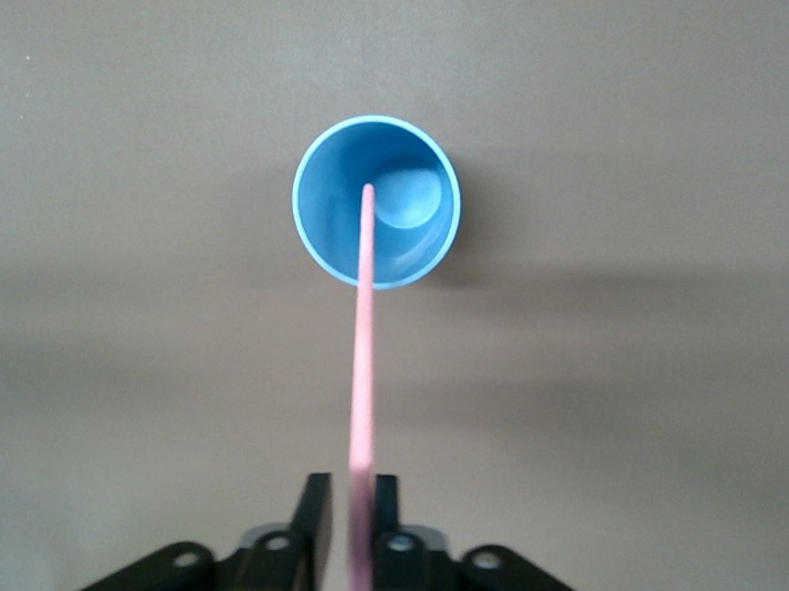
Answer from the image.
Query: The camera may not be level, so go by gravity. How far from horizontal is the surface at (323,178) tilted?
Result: 78°.
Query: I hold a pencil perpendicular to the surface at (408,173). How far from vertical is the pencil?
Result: 5°.
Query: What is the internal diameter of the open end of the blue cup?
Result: 71 mm.
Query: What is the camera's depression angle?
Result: 73°.
